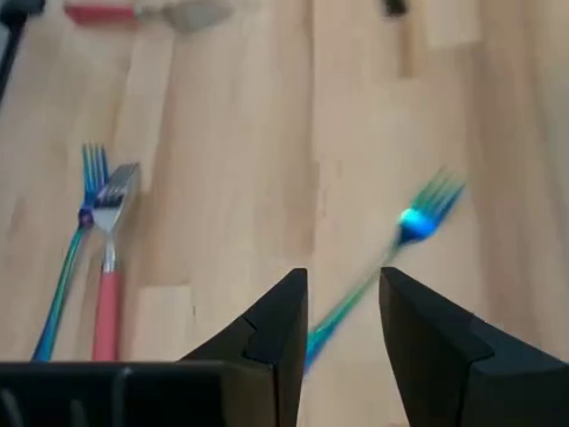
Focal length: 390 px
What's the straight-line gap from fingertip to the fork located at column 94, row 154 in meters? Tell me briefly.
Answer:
Around 0.322 m, I'd say.
